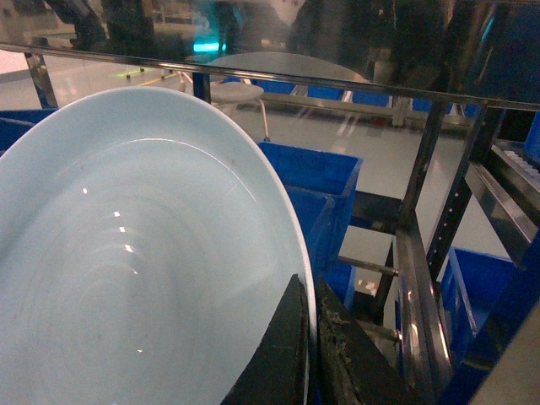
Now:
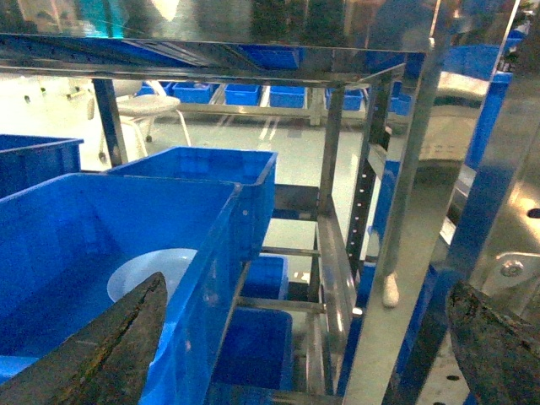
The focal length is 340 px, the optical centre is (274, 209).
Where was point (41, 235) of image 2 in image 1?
hidden
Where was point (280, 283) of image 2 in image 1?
[346, 292]
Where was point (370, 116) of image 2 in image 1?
[476, 132]
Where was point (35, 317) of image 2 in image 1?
hidden
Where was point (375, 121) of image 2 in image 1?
[480, 139]
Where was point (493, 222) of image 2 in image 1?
out of view
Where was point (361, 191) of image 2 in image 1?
[450, 210]
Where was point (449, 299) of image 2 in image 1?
on the gripper
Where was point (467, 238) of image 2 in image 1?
out of view
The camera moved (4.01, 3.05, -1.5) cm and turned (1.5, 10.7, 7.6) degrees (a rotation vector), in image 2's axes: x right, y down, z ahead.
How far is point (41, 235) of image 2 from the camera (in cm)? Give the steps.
Match in image 1: hidden, so can't triangulate
Depth ≈ 54.4 cm
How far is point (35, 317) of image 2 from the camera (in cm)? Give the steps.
Match in image 1: hidden, so can't triangulate
Depth ≈ 49.2 cm
